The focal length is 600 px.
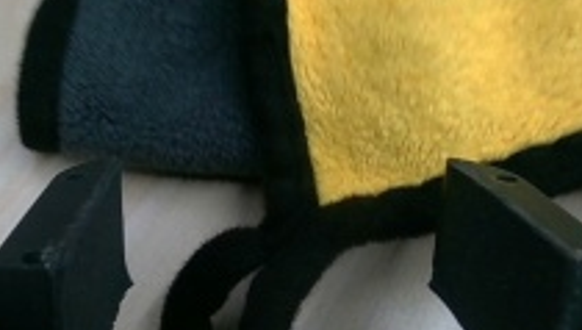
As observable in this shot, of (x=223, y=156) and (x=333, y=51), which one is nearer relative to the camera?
(x=333, y=51)

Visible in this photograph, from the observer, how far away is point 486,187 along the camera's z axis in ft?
0.28

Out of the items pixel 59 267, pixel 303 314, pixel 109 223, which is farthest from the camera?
pixel 303 314

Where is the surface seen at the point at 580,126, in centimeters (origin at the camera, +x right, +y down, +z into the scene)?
(4.8, -0.7, 10.6)

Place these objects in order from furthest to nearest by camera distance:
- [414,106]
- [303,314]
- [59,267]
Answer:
[303,314] > [414,106] > [59,267]

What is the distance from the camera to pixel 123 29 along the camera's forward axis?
141 millimetres

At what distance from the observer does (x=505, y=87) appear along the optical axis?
10.8cm

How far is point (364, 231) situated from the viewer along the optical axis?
0.322 ft

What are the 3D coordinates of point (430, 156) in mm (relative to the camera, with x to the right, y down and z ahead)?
(24, -1, 107)

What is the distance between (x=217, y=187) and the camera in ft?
0.46

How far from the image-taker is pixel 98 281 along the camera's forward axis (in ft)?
0.26

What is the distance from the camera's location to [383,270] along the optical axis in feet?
0.44

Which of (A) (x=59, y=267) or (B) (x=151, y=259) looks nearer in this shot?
(A) (x=59, y=267)

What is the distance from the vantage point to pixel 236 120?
13.6 centimetres

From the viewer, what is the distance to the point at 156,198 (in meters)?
0.14

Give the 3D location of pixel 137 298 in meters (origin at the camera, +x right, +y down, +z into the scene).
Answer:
(-0.032, 0.028, 0.124)

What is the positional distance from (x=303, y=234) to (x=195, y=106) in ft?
0.17

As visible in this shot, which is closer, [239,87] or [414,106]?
[414,106]

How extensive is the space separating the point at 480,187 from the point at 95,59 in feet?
0.30

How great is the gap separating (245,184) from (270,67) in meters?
0.04

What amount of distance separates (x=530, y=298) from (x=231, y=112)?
80mm

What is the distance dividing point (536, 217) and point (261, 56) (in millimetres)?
56

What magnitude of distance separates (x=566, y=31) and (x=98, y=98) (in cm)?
9.4
